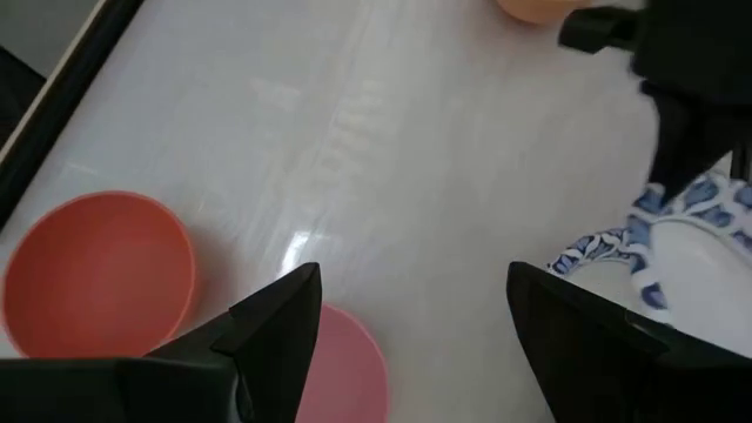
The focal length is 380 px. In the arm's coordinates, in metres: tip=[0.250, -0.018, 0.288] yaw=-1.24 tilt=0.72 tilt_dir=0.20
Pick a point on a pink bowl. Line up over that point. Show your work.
Pink bowl: at (351, 364)
Where the gripper would land: (362, 335)
Error right in the image ≈ -0.007 m
Error up in the image ≈ -0.024 m
Image right, in the arm's axes = (cos(yaw), sin(yaw)) = (cos(-1.24), sin(-1.24)) = (0.325, -0.946)
Image up, in the arm's axes = (-sin(yaw), cos(yaw)) = (0.946, 0.325)
Move = error right × image right + error up × image up = -0.007 × (0.325, -0.946) + (-0.024) × (0.946, 0.325) = (-0.025, -0.001) m
Goal = tip + move = (0.250, -0.018) + (-0.025, -0.001) = (0.225, -0.019) m
Distance to move = √((-0.025)² + (-0.001)²) = 0.025 m
Already lined up (within 0.02 m)? 0.025 ≥ 0.02, so no
